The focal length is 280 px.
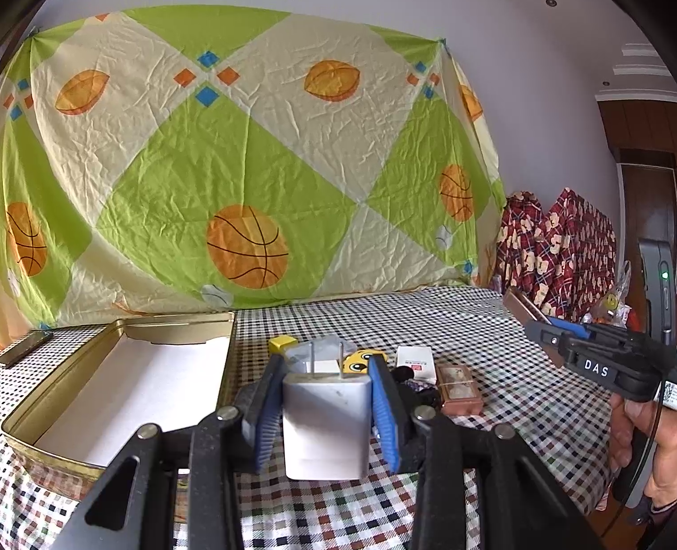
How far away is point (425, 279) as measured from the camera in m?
0.668

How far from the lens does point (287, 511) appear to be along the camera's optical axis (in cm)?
11.6

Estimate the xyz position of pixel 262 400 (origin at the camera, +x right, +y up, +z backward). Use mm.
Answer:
(-24, -39, -77)

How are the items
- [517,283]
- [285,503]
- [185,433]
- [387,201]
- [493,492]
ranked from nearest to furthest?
[493,492]
[185,433]
[285,503]
[387,201]
[517,283]

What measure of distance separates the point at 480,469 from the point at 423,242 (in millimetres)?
635

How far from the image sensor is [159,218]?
16.00 inches

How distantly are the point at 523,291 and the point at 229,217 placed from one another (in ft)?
2.787

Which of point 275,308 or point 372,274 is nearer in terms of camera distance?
point 275,308

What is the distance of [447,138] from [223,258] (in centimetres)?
64.7

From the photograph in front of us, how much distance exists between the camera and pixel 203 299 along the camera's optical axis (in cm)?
48.6

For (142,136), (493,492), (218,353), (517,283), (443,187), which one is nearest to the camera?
(493,492)

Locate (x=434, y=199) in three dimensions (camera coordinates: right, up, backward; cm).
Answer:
(24.5, 19.5, -64.9)

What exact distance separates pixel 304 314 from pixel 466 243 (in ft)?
1.613

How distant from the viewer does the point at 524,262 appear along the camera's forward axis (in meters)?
0.747

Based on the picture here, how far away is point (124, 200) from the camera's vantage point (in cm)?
36.7

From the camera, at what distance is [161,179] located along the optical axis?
1.291 feet

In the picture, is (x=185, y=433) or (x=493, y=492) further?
(x=185, y=433)

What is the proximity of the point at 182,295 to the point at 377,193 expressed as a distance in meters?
0.458

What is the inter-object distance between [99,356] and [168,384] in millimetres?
122

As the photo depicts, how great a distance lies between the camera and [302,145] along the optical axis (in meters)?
0.497

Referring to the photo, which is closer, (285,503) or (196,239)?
(285,503)

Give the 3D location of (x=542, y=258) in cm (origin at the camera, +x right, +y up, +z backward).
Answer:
(69.7, 6.7, -73.9)

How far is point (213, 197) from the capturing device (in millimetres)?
443
